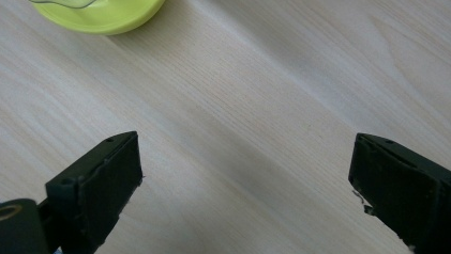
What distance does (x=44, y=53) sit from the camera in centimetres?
16.0

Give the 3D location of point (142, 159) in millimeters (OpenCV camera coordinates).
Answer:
(-56, 22, 157)

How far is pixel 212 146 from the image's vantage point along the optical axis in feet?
0.515

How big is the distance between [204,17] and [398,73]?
136 mm

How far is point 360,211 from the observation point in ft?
0.510

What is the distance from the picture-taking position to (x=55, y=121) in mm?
159

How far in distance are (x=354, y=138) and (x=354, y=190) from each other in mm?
35

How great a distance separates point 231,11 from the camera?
15.9cm

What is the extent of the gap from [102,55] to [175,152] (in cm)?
8.4

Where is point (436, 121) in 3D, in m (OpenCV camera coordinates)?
(0.142, -0.004, 0.156)

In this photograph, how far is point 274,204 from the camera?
0.156m

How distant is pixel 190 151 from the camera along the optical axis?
157 millimetres

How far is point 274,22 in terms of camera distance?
0.519ft

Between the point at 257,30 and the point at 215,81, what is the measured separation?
0.150 feet

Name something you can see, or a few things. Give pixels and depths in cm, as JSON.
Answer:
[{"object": "yellow-green dish", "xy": [99, 15], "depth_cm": 15.0}]
